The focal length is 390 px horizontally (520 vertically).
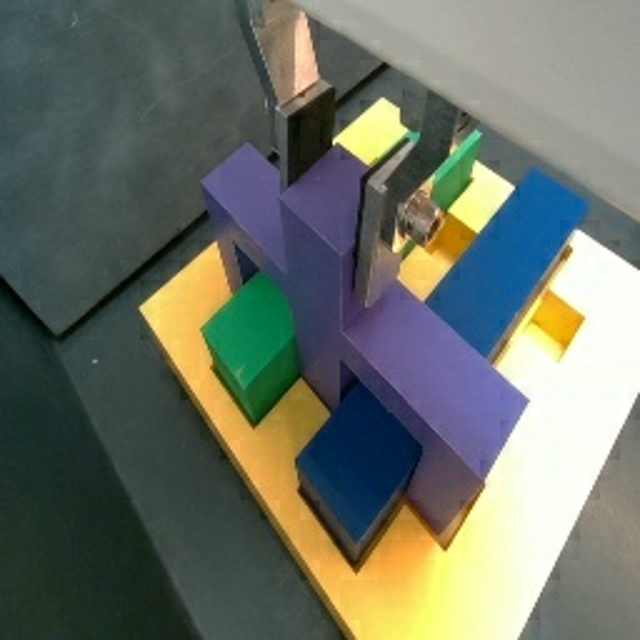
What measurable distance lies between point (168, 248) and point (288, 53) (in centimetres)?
24.9

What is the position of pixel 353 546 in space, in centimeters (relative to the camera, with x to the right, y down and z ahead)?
(1.6, 6.6, 15.3)

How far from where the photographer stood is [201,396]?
214 millimetres

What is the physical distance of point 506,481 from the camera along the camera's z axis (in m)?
0.186

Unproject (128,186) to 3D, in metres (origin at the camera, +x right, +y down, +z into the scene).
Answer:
(-0.148, -0.083, 0.314)

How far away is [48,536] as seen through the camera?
6.70 inches

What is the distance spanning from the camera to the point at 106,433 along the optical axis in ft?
0.875

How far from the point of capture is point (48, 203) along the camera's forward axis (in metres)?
0.289

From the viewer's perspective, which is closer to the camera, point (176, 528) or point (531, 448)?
point (531, 448)

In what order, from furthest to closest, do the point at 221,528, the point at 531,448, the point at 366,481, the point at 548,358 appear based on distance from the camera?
the point at 221,528
the point at 548,358
the point at 531,448
the point at 366,481

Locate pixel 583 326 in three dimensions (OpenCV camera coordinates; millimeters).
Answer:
(154, 1, 220)

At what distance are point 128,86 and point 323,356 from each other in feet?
0.838

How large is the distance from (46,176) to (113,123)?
58 millimetres

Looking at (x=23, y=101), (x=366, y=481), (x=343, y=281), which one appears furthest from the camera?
(x=23, y=101)

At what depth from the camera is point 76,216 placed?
298 millimetres

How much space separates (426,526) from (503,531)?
0.114 ft

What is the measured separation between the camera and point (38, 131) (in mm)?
284

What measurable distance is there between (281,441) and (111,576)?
95 millimetres

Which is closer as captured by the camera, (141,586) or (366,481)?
(366,481)

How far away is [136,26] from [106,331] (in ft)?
0.608

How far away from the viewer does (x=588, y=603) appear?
207mm

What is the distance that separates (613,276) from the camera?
0.766ft
